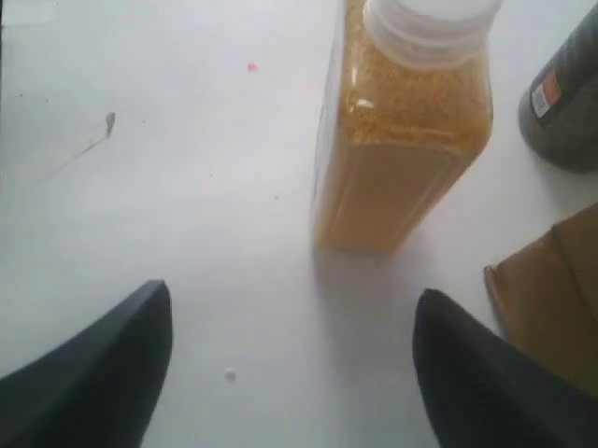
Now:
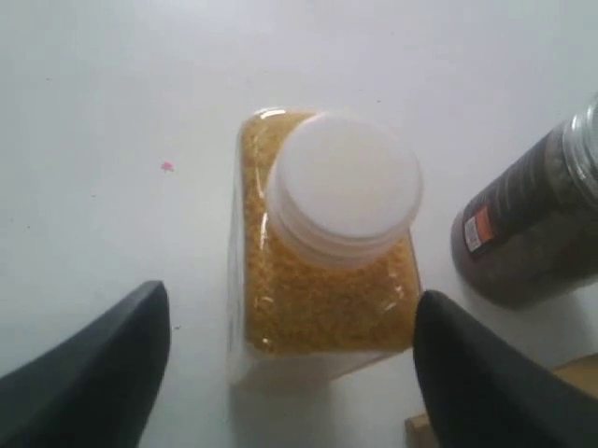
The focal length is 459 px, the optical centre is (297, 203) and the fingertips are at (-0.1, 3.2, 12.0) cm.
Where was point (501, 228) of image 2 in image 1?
[569, 82]
